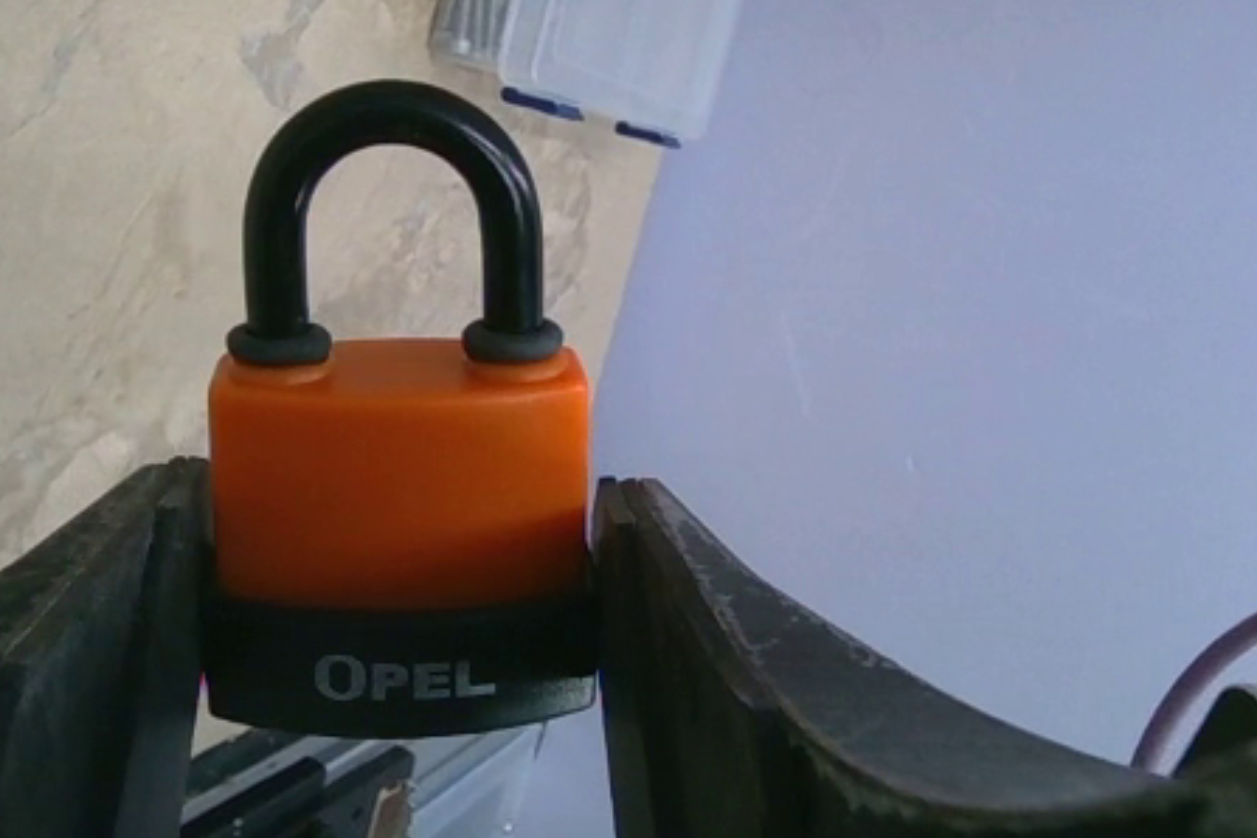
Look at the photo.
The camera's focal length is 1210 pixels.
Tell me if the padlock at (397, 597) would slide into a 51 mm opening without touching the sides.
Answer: yes
